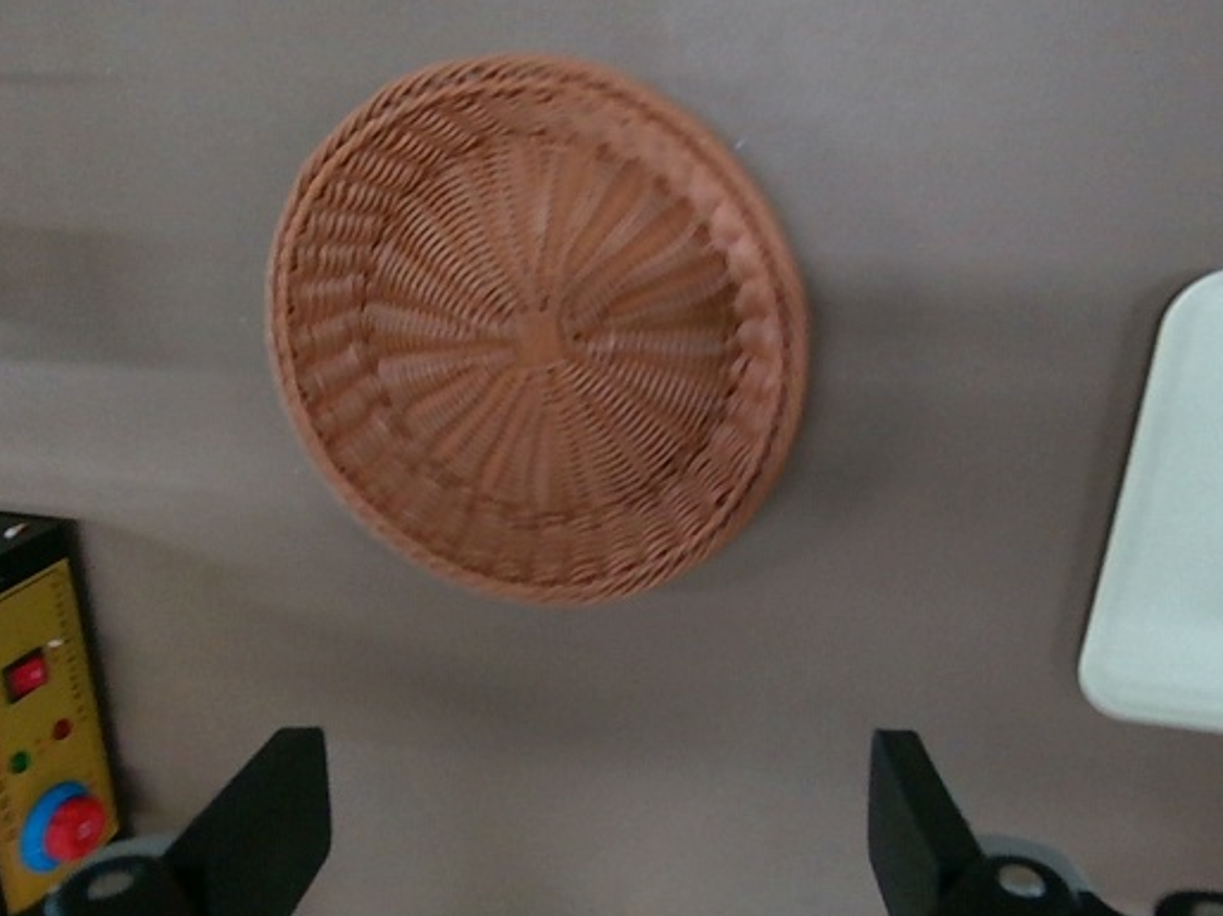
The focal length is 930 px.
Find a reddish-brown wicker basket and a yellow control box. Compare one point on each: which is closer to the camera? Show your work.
Reddish-brown wicker basket: pixel (538, 329), depth ≈ 52.6 cm
Yellow control box: pixel (13, 700), depth ≈ 58.0 cm
Comparison: 52.6 < 58.0
Closer: reddish-brown wicker basket
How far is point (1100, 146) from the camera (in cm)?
46.1
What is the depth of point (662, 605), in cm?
58.1
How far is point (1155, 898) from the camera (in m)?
0.591
